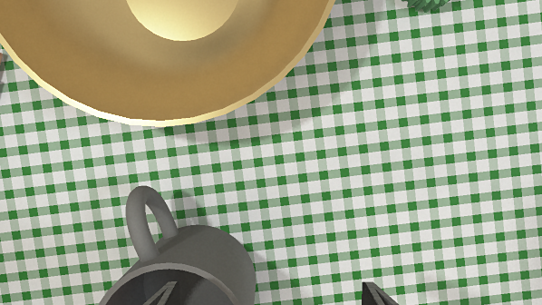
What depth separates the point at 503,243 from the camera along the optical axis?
263 mm

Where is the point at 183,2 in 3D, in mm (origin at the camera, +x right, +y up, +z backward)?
(-57, 97, -250)

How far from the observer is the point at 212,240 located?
9.20 inches

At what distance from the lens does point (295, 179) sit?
0.26 meters

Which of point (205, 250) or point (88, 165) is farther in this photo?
point (88, 165)

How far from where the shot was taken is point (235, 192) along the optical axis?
26.1 cm

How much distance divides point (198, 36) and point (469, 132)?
189 millimetres

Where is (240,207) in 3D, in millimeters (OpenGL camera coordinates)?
(-21, -37, -261)

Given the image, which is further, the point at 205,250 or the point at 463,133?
the point at 463,133

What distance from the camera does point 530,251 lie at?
26.4cm

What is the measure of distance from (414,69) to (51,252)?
0.901ft

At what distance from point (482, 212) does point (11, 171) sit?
0.32 m

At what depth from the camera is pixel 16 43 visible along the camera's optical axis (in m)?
0.20

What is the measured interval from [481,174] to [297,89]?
0.14 metres

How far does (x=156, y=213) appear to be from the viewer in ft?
0.77

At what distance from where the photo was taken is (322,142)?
25.9 cm
